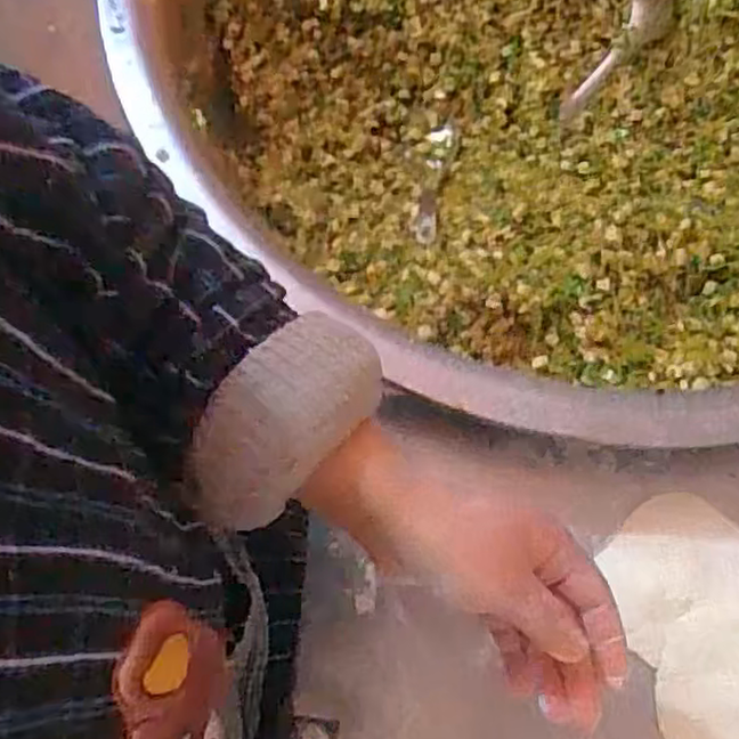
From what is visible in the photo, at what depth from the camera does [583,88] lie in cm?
64.2

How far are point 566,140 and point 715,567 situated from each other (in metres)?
0.365

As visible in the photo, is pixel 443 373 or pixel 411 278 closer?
pixel 443 373

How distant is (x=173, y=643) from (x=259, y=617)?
0.584 feet

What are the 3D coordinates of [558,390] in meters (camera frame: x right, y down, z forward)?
(0.119, 0.014, 0.449)

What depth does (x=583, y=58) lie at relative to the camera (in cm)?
65.3

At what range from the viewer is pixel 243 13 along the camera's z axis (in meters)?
0.634

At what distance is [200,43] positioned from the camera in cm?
61.5

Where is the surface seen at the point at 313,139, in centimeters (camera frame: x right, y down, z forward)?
(-3.8, -18.9, 65.3)

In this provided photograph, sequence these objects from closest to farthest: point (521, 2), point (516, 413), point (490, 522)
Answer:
point (490, 522) < point (516, 413) < point (521, 2)

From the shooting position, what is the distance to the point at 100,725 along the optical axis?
8.68 inches

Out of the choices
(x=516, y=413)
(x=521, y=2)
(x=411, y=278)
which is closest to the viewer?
(x=516, y=413)

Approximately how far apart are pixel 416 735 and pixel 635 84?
55.0 centimetres

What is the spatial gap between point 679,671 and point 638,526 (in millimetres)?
94

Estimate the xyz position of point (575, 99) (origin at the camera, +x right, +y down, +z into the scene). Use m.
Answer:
(0.183, -0.231, 0.639)

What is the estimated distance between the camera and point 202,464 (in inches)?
13.28

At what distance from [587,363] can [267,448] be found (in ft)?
0.952

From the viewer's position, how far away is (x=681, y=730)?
1.426 feet

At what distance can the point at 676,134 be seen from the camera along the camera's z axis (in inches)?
25.04

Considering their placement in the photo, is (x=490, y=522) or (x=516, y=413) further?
(x=516, y=413)

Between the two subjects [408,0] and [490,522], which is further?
[408,0]

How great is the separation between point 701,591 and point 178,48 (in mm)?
538

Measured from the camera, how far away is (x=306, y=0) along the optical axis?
0.656 m
